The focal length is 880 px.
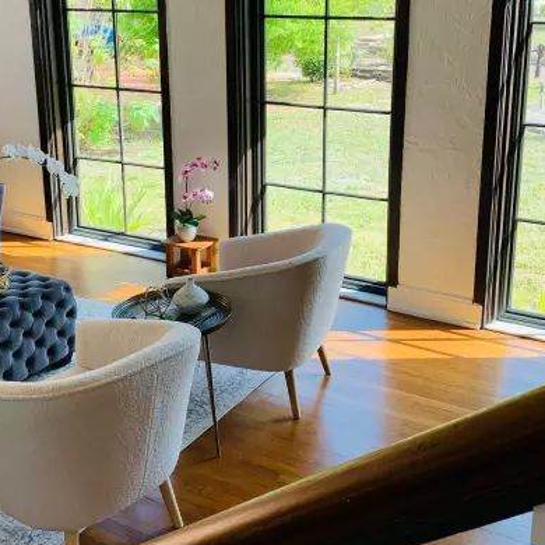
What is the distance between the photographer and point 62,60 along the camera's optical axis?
6455mm

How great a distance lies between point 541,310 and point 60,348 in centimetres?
270

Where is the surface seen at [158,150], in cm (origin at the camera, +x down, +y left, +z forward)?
(-87, 81, 626)

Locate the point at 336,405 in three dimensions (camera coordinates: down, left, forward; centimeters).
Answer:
(63, -30, 424)

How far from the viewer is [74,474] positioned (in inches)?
111

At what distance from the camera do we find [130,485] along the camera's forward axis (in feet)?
9.77

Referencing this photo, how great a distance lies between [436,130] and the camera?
5006 mm

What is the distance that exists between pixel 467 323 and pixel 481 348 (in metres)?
0.32

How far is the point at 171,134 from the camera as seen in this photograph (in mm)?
5983

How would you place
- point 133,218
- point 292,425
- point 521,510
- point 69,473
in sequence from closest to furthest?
point 521,510 < point 69,473 < point 292,425 < point 133,218

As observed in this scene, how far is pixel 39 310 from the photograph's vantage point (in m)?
4.34

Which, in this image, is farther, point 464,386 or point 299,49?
point 299,49

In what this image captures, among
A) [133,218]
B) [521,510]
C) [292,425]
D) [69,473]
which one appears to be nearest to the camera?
[521,510]

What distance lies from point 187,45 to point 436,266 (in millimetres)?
2157

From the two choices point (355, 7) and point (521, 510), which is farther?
point (355, 7)

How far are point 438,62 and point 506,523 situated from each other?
2616 mm

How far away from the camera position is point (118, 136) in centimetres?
646

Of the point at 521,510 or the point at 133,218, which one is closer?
the point at 521,510

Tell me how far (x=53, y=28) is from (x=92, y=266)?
1.78 meters

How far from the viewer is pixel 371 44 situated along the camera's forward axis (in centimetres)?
524

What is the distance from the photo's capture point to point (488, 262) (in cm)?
504

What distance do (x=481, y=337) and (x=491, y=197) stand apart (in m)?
0.79

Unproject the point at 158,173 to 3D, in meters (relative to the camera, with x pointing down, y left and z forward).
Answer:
(-0.71, 0.82, 6.33)
